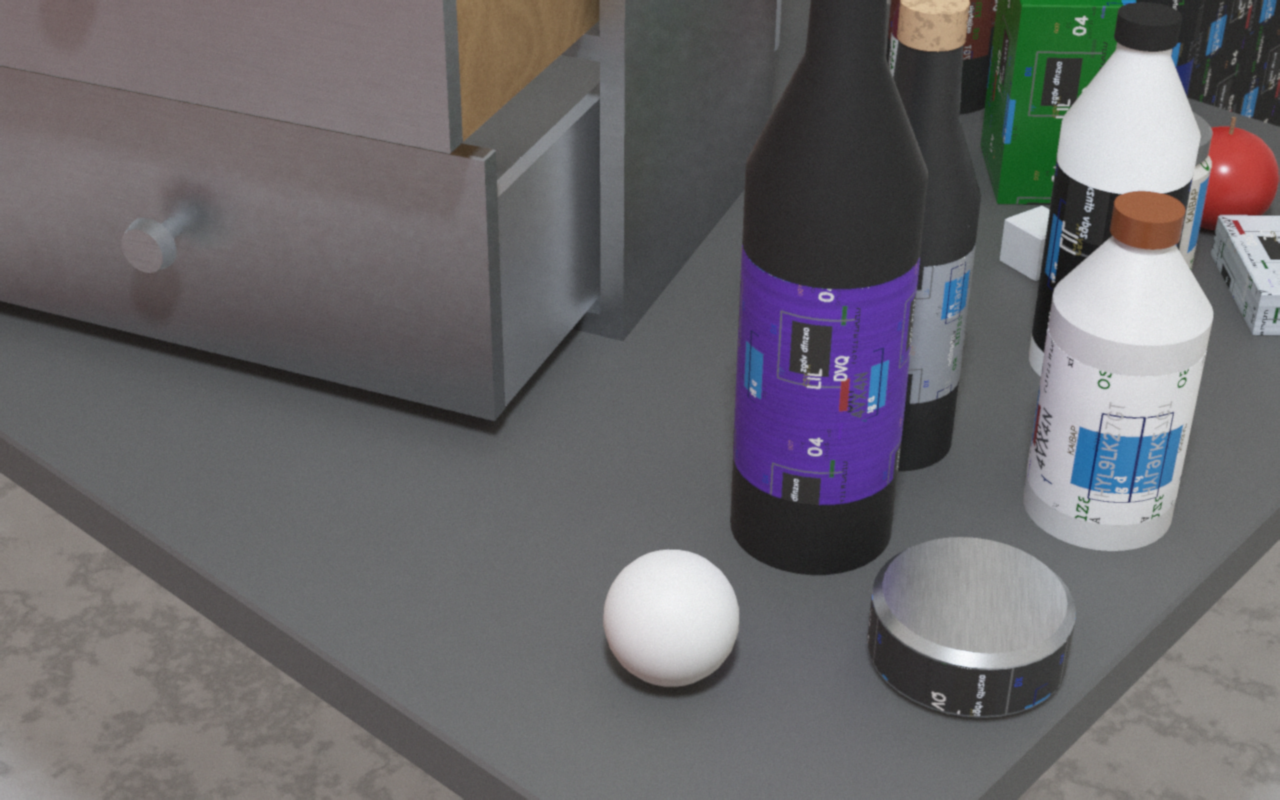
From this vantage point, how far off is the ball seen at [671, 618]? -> 76.5 centimeters
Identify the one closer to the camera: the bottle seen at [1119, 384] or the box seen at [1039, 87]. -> the bottle
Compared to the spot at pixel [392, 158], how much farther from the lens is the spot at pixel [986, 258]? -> 23.2 centimeters
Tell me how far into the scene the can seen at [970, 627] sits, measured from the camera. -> 77.9 centimeters
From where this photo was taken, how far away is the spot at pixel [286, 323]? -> 95.8 centimeters
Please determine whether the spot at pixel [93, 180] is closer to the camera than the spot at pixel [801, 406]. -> no
